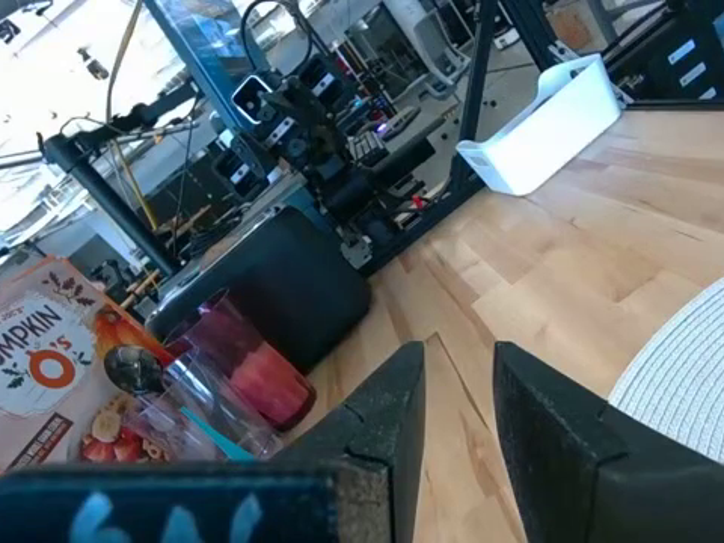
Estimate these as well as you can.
[request] Estimate the distance between the camera and the surface at (423, 273).
[reply] about 25 inches
[request] In the actual world, the spoon at (131, 370) is how far from the surface at (423, 273)?
[reply] about 14 inches
[request] How do the surface at (389, 171) and the spoon at (131, 370) compare, which is closer to the camera?
[reply] the spoon at (131, 370)
[request] Quick sanity check: the surface at (6, 389) more than 39 inches out from the camera? Write 1 for yes and 0 for no.
[reply] 0
[request] the surface at (189, 33) or the surface at (245, 445) nearer to camera
[reply] the surface at (245, 445)
[request] Along the viewing direction, how far away is the surface at (430, 246)?
[reply] about 27 inches
